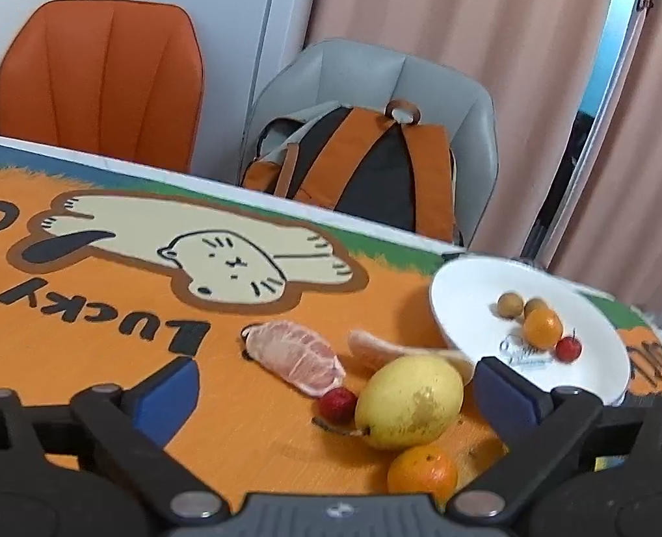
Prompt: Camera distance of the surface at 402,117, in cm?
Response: Roughly 81.6 cm

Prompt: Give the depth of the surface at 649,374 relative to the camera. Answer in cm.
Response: Roughly 44.1 cm

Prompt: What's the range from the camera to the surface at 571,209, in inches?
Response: Roughly 62.4 in

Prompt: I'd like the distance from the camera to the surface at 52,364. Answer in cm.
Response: Roughly 29.6 cm

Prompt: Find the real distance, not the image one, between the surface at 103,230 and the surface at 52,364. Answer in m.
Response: Roughly 0.180 m

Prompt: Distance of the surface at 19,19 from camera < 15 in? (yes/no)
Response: No

